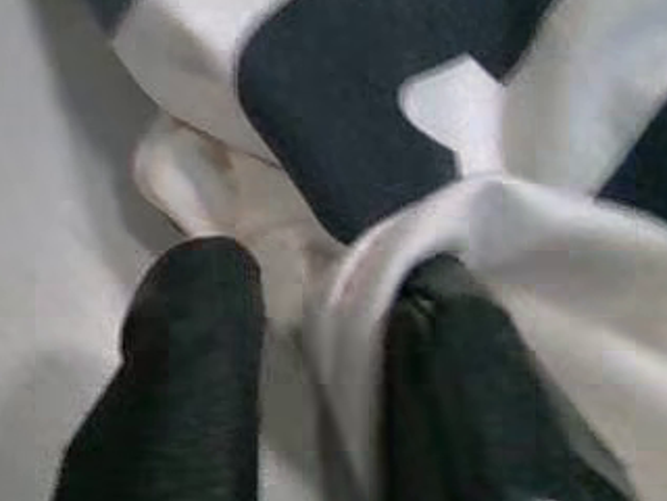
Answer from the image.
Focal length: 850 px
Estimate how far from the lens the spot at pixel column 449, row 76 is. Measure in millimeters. 140
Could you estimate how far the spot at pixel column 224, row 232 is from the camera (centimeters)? 14.5
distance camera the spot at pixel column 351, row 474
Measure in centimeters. 8.2
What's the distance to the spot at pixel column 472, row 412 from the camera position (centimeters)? 6.9
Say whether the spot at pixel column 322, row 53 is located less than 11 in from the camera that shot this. yes
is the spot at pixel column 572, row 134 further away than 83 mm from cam yes
